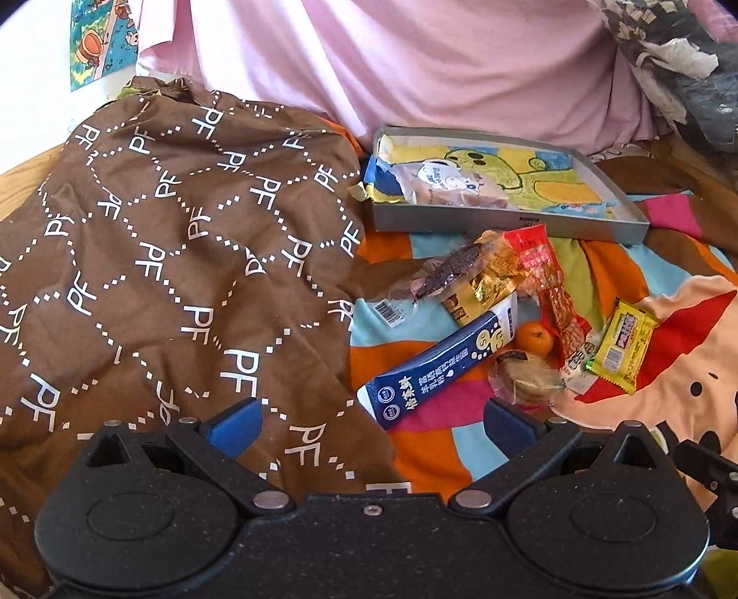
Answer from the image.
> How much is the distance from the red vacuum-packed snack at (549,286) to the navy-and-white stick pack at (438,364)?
5.8 inches
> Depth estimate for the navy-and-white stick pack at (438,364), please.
9.8 inches
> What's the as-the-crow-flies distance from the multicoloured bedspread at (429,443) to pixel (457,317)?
4.5 inches
